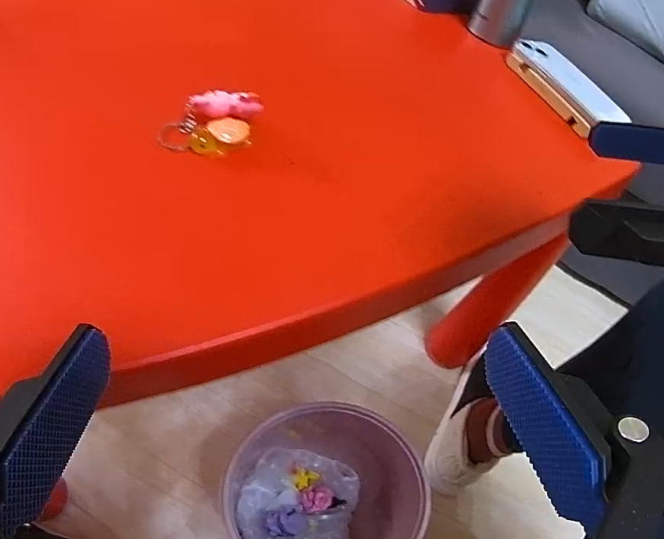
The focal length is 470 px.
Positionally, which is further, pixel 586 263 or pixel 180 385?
pixel 586 263

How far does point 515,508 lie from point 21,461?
77.8 cm

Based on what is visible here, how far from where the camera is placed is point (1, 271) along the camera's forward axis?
0.20 m

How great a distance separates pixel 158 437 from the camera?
605mm

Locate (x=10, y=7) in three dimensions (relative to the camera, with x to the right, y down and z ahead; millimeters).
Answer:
(-315, -247, 322)

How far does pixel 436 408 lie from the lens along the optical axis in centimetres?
73.3

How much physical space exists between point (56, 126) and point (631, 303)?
1124 mm

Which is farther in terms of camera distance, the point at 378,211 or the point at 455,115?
the point at 455,115

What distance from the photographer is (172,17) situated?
1.173ft

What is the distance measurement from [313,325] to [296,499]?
1.412 feet

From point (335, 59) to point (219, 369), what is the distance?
275mm

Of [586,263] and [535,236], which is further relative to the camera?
[586,263]

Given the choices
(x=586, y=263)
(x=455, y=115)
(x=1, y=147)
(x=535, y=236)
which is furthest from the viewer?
(x=586, y=263)

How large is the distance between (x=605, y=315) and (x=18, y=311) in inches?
42.00

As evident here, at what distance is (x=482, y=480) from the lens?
674 millimetres

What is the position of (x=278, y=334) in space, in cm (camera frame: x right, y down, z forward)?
(-2.6, 3.3, 22.9)

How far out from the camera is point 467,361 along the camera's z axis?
766 mm

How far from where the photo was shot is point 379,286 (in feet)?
0.82

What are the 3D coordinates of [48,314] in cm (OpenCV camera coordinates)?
(-13.4, 2.6, 19.3)

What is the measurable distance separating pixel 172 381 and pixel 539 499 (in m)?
0.71

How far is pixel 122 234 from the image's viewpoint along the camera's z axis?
0.748ft

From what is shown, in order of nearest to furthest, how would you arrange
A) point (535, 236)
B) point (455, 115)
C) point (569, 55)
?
point (535, 236) < point (455, 115) < point (569, 55)

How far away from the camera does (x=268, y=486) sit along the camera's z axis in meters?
0.57
